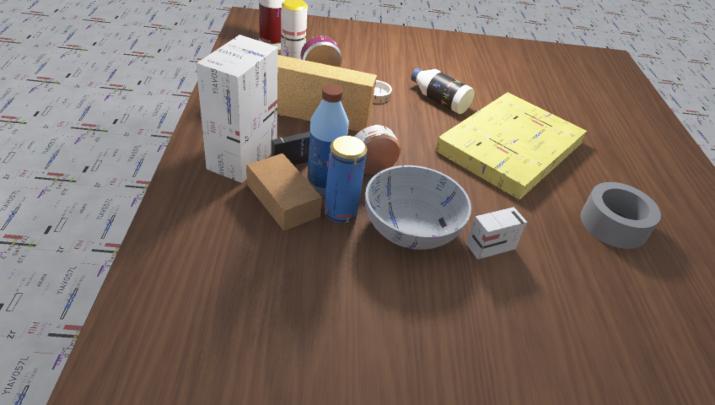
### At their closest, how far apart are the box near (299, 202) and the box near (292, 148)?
0.012 meters

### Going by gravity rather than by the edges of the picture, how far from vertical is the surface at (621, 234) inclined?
0 deg

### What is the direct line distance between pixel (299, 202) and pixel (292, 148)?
0.140 meters

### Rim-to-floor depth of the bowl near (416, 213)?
0.059 meters

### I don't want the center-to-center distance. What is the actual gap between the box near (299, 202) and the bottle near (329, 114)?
0.020 meters

